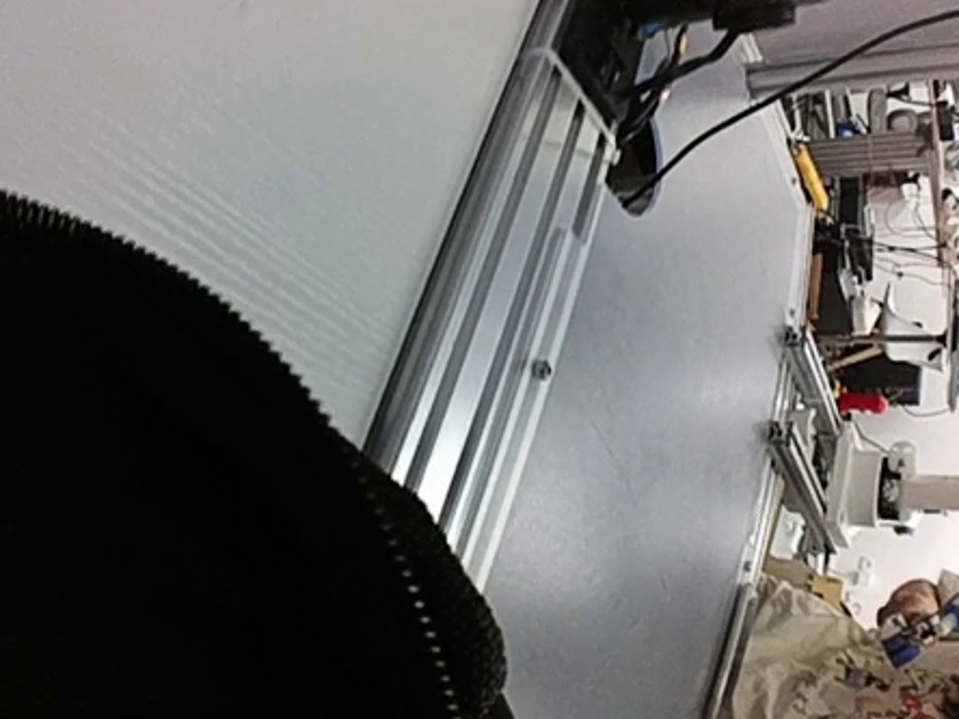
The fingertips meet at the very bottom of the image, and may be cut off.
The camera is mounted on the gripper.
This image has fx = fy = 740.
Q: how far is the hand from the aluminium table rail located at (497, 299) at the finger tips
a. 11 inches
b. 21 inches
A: a
